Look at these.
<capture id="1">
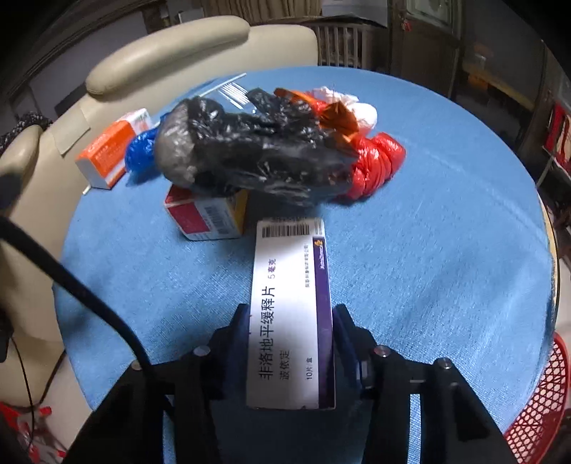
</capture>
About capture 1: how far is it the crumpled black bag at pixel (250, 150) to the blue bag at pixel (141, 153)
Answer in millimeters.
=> Best guess: 200 mm.
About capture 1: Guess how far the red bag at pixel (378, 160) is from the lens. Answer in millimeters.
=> It's about 147 mm away.
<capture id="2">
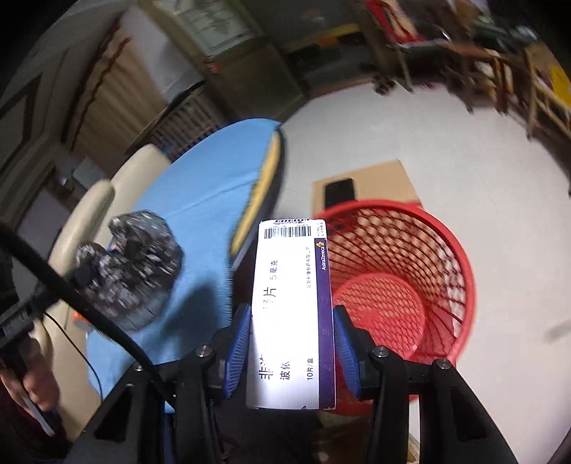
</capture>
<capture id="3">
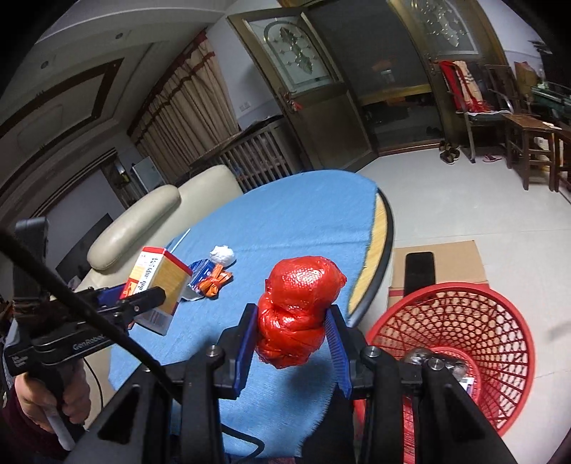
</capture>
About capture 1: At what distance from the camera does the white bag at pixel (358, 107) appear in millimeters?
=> Depth: 151 mm.
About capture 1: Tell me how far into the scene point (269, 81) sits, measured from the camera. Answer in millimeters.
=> 425 mm.
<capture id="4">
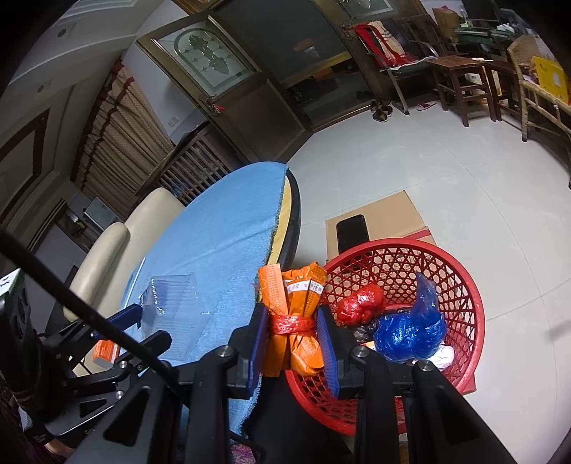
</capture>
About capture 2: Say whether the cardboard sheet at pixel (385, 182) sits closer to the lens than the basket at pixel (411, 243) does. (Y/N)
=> N.
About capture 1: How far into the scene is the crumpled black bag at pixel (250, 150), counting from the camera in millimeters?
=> About 89 mm.
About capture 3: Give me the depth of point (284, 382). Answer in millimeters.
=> Looks like 214 mm.
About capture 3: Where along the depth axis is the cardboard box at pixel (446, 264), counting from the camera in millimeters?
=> I'd estimate 407 mm.
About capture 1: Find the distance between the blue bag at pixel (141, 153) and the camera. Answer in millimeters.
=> It's roughly 196 mm from the lens.
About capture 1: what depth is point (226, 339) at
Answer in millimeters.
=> That's 87 mm.
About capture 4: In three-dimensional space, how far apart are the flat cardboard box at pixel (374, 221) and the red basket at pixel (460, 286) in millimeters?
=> About 308 mm.
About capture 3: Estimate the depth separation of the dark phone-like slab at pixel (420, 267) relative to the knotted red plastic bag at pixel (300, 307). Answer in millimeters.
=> Estimated 328 mm.
